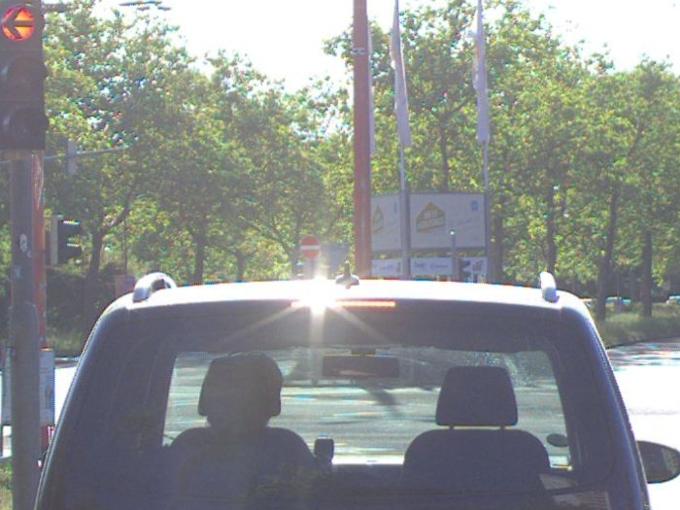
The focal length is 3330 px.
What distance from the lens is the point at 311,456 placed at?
975 centimetres

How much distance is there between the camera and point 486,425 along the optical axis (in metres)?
8.13

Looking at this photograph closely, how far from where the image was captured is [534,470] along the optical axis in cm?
800

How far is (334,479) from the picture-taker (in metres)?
9.83

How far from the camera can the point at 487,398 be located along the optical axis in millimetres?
8076
